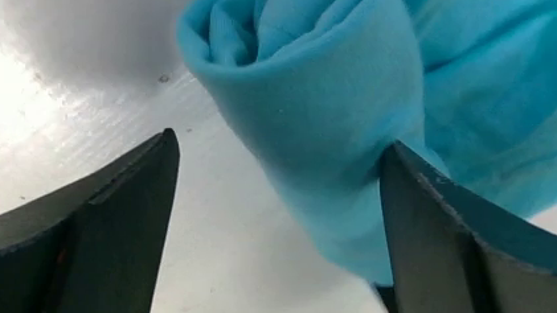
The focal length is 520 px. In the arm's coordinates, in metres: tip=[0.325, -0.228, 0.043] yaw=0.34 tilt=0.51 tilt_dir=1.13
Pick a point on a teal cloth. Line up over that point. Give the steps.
Teal cloth: pixel (469, 0)
Going straight down, the gripper lands at: (277, 147)
Offset right in the image ≈ 0.080 m
Offset up in the image ≈ 0.026 m
Image right, in the arm's axes = (cos(yaw), sin(yaw)) = (cos(0.34), sin(0.34)) = (0.943, 0.333)
Image up, in the arm's axes = (-sin(yaw), cos(yaw)) = (-0.333, 0.943)
Move = offset right × image right + offset up × image up = 0.080 × (0.943, 0.333) + 0.026 × (-0.333, 0.943) = (0.067, 0.051) m
New position = tip + move = (0.325, -0.228) + (0.067, 0.051) = (0.392, -0.177) m
Length of the move = √(0.067² + 0.051²) = 0.084 m
Lined up before moving (within 0.02 m)? 0.084 ≥ 0.02, so no
